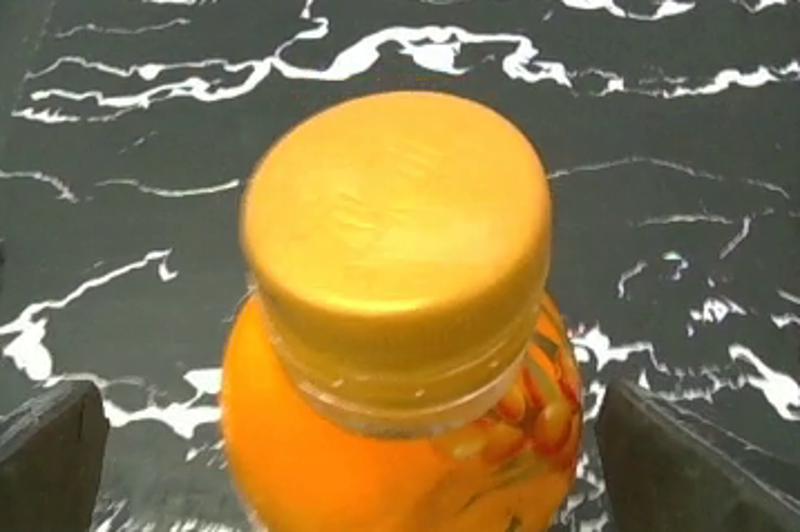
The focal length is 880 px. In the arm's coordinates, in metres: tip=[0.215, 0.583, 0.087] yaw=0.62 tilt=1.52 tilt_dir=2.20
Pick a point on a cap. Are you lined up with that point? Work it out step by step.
Cap: at (396, 220)
Where the gripper would land, going straight down: (342, 400)
Error right in the picture ≈ 0.009 m
Error up in the picture ≈ -0.005 m (measured in the arm's xy plane; from this camera angle, the point appears above the landing spot)
Picture right, in the arm's axes = (cos(yaw), sin(yaw)) = (cos(0.62), sin(0.62)) = (0.814, 0.581)
Picture up, in the arm's axes = (-sin(yaw), cos(yaw)) = (-0.581, 0.814)
Move = error right * picture right + error up * picture up = 0.009 * (0.814, 0.581) + (-0.005) * (-0.581, 0.814) = (0.010, 0.001) m
Goal = tip + move = (0.215, 0.583) + (0.010, 0.001) = (0.225, 0.584) m
Length of the move = sqrt(0.010^2 + 0.001^2) = 0.010 m
Lined up (within 0.02 m)? 0.010 < 0.02, so yes
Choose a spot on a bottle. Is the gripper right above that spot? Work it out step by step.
Bottle: at (401, 387)
Where the gripper would land, going straight down: (342, 400)
Error right in the picture ≈ 0.008 m
Error up in the picture ≈ -0.019 m
Picture right, in the arm's axes = (cos(yaw), sin(yaw)) = (cos(0.62), sin(0.62)) = (0.814, 0.581)
Picture up, in the arm's axes = (-sin(yaw), cos(yaw)) = (-0.581, 0.814)
Move = error right * picture right + error up * picture up = 0.008 * (0.814, 0.581) + (-0.019) * (-0.581, 0.814) = (0.018, -0.011) m
Goal = tip + move = (0.215, 0.583) + (0.018, -0.011) = (0.233, 0.572) m
Length of the move = sqrt(0.018^2 + (-0.011)^2) = 0.021 m
Lined up (within 0.02 m)? 0.021 >= 0.02, so no
